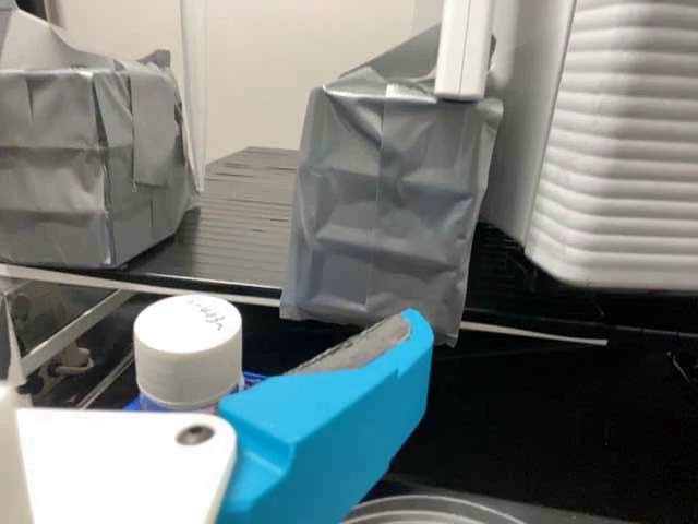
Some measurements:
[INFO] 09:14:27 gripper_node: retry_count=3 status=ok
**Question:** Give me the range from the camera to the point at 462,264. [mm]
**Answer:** 230

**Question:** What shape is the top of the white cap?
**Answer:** Round

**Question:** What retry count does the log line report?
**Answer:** The log line reports a retry count of 3.

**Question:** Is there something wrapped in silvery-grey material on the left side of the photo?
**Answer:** Yes, a boxy object on the left is wrapped in silvery-grey material.

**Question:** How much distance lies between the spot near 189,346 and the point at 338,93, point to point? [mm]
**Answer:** 123

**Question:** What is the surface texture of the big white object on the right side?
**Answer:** Horizontal ridges

